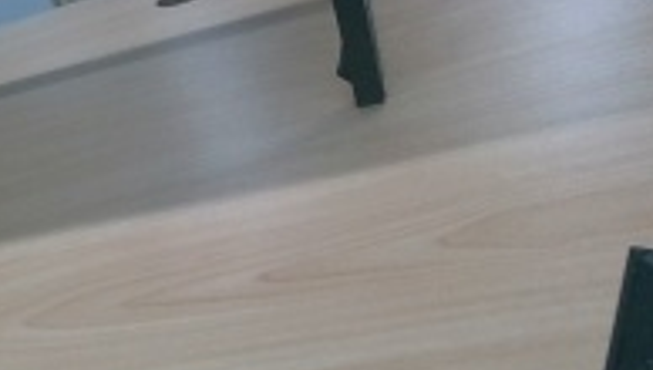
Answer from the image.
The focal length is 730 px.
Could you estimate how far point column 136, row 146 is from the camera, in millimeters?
351 millimeters

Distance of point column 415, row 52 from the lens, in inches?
14.3 inches

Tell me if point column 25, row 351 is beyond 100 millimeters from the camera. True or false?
true

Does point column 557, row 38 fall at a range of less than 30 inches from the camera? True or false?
true

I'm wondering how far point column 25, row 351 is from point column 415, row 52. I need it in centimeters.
22.7 centimeters

